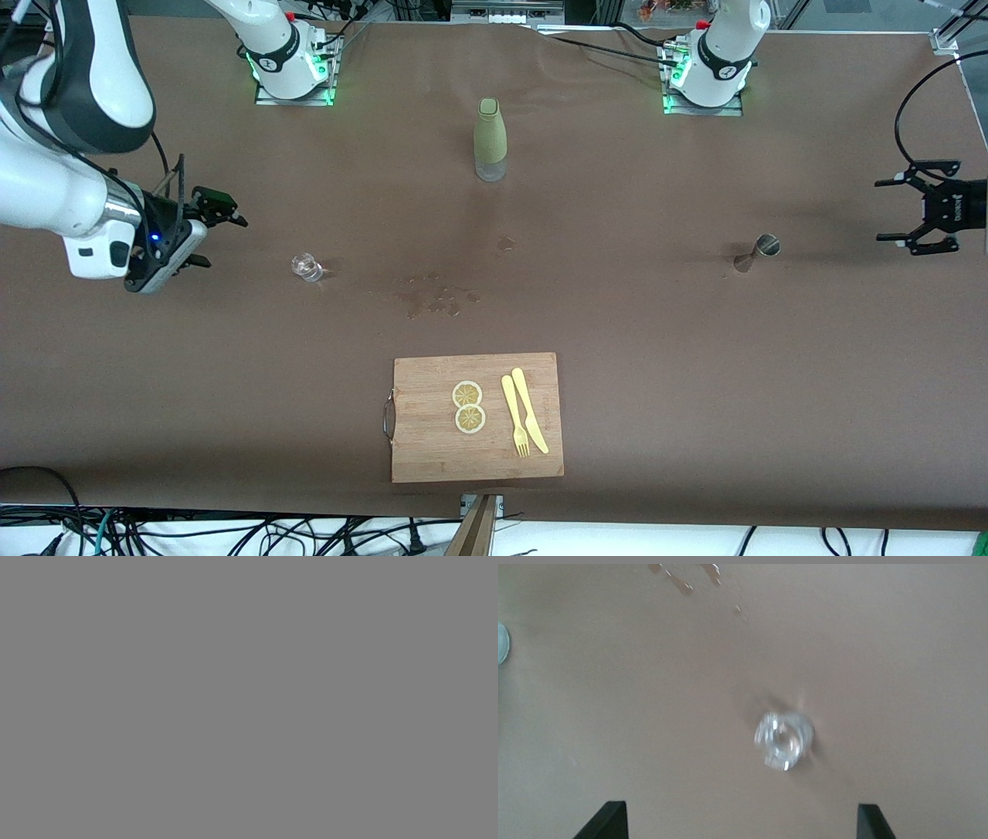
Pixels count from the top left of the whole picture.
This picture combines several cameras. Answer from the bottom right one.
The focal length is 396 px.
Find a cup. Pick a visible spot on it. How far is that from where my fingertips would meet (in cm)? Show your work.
Where the fingertips would meet: at (745, 812), depth ~ 16.4 cm
Cup: at (782, 738), depth ~ 43.3 cm
Forward = object depth - fingertip depth = 43.3 - 16.4 = 26.9 cm
Right of the fingertips ~ 2.3 cm
Down from the fingertips ~ 1.7 cm
Distance = sqrt(forward**2 + right**2 + down**2) = sqrt(26.9**2 + 2.3**2 + 1.7**2) = 27.1 cm
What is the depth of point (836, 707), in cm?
41.8
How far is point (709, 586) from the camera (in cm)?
46.3
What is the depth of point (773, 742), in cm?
43.6
